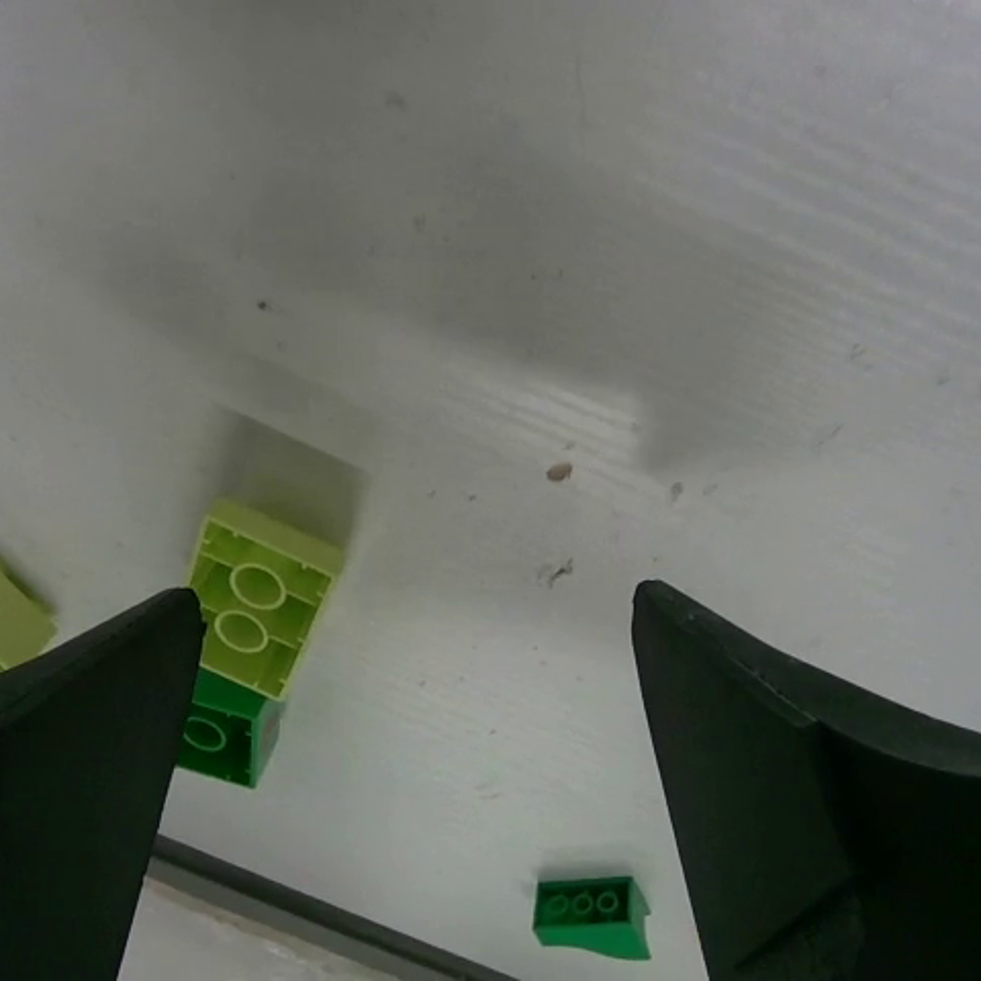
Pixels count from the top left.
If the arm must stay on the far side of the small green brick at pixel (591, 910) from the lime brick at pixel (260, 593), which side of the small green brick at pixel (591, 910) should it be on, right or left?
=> right
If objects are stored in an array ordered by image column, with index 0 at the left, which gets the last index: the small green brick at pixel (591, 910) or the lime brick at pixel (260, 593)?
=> the small green brick
